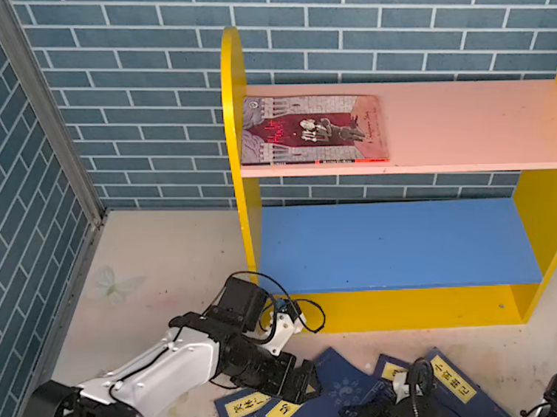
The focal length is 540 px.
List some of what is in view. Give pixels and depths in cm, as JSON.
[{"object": "pink red cover book", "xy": [280, 128], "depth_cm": 76.4}]
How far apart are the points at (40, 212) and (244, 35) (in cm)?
53.0
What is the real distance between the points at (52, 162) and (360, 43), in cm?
67.2
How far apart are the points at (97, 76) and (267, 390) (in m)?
0.684
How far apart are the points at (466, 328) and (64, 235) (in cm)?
86.3
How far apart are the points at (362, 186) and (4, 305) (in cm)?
74.7
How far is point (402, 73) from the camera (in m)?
1.022
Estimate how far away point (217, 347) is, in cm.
64.6
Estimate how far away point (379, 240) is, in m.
1.004
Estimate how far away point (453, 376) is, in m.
0.951
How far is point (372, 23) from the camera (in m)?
0.948
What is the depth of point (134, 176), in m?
1.219
